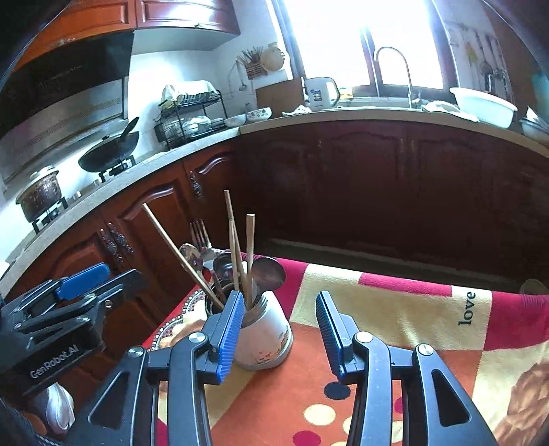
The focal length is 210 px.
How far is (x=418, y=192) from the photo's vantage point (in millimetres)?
741

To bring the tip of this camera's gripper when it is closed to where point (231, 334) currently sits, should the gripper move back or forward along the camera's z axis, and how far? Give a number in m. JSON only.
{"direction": "back", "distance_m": 0.045}

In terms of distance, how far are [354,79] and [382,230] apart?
1060mm

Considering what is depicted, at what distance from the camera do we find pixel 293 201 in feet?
3.70

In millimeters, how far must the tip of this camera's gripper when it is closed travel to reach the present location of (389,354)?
78

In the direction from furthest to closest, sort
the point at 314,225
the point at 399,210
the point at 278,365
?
the point at 314,225
the point at 399,210
the point at 278,365

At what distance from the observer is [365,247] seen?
1073 mm

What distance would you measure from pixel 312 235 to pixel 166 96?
125.3cm

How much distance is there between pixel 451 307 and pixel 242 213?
42.65 inches

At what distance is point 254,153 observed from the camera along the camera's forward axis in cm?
105.2

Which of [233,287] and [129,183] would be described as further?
[129,183]

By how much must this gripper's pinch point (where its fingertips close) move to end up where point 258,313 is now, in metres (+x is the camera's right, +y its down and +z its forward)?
(-0.022, 0.044, 0.106)

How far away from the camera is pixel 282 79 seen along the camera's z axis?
46.85 inches

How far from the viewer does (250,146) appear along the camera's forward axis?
3.378 feet

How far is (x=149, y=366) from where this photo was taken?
5.6cm

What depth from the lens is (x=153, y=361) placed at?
0.06 meters

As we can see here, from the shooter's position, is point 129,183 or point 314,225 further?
point 314,225

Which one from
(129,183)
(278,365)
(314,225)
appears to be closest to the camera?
(278,365)

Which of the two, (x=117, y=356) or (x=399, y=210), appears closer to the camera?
(x=117, y=356)

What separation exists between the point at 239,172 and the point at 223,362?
1.12m

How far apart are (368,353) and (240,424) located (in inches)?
10.58

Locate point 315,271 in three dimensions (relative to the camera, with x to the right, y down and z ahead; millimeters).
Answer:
(67, 48, 358)

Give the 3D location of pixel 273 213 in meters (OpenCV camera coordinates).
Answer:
(-0.018, -0.181, 1.245)

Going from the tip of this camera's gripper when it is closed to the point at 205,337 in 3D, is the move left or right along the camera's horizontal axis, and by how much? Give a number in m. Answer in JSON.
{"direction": "left", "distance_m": 0.028}

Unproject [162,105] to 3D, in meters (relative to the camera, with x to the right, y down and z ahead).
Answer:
(-0.719, -0.874, 0.988)

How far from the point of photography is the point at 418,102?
0.74m

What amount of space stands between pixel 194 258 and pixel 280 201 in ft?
3.13
